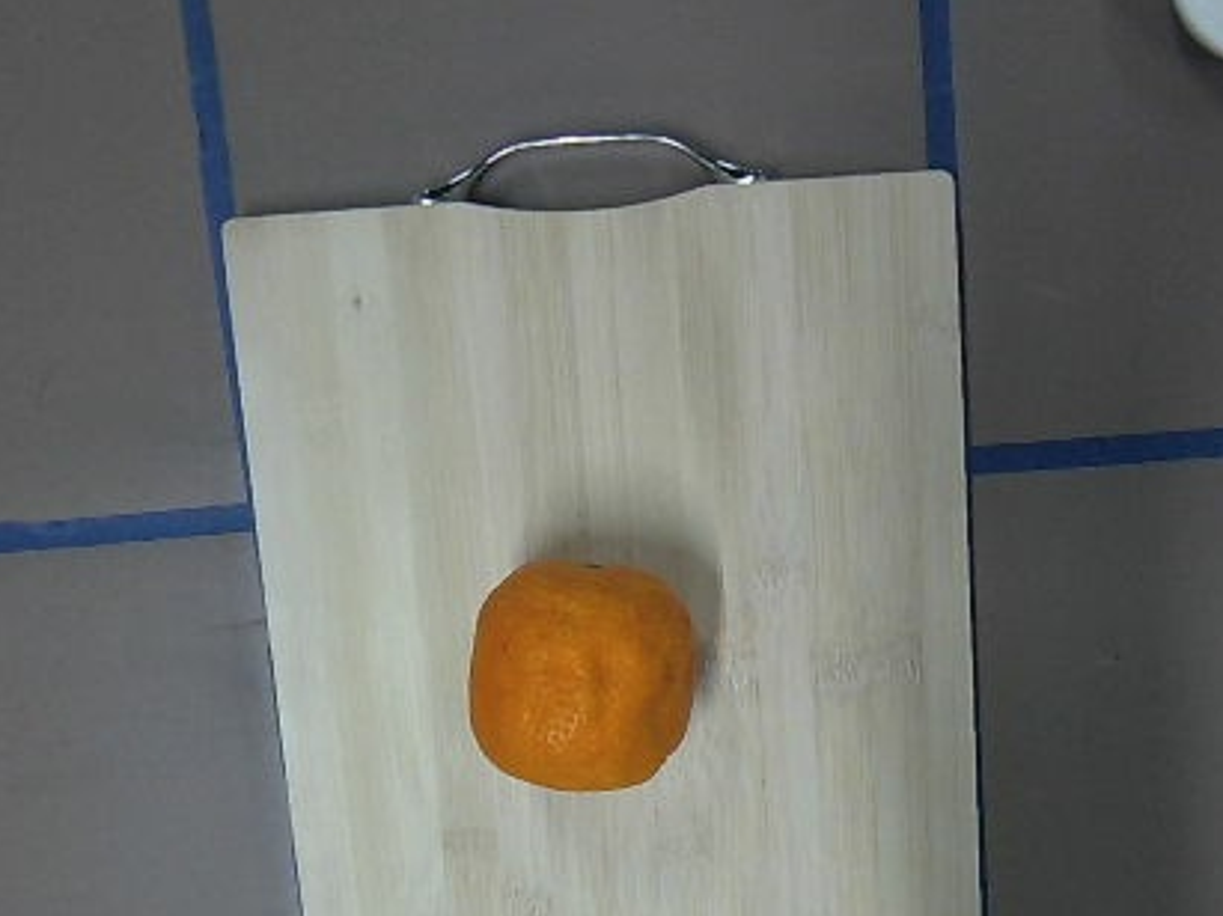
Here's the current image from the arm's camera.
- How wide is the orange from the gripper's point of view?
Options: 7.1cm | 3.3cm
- 7.1cm
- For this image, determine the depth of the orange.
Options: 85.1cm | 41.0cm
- 41.0cm
